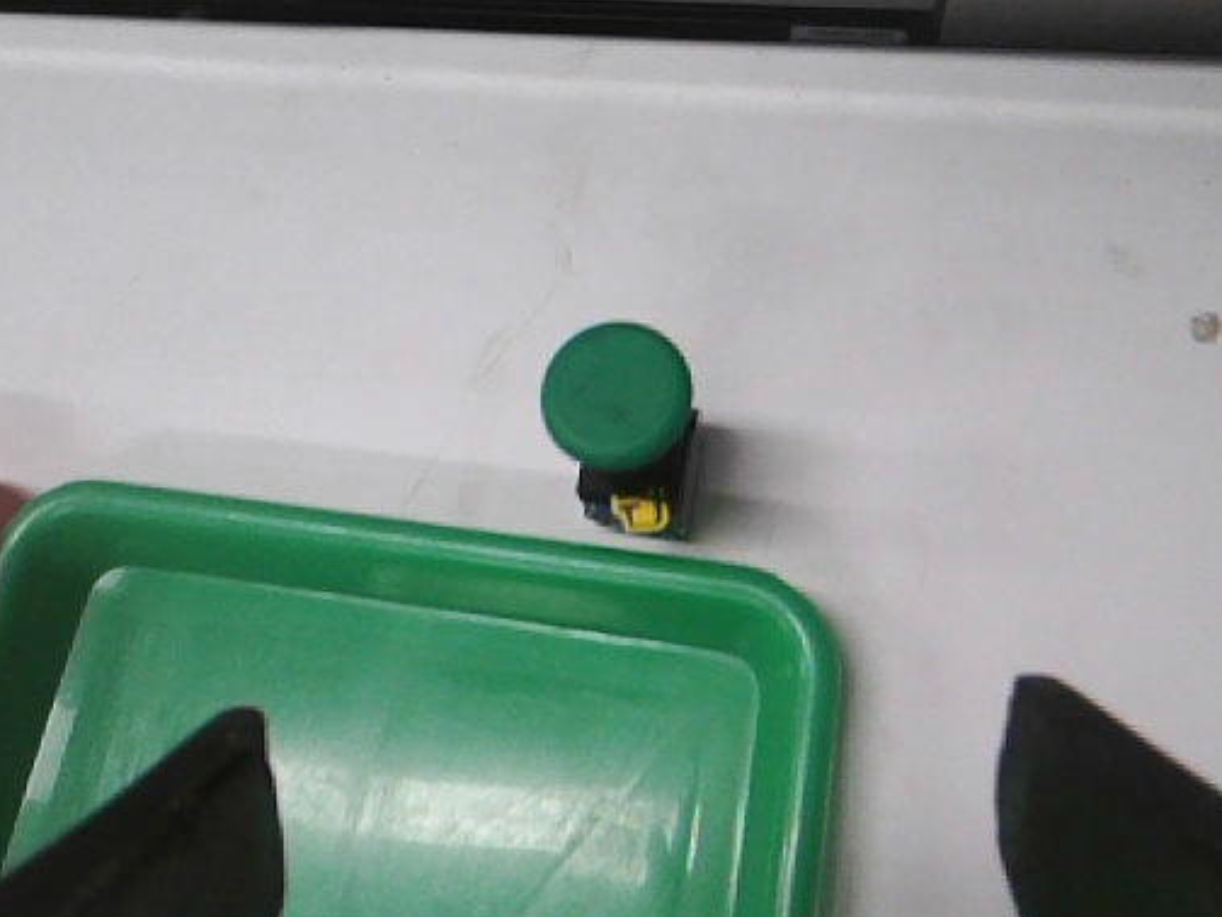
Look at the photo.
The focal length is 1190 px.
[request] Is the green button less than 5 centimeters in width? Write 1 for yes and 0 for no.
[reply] 1
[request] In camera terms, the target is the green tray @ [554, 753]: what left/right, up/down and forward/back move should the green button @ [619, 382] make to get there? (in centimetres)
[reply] left 1.9 centimeters, down 10.3 centimeters, forward 4.7 centimeters
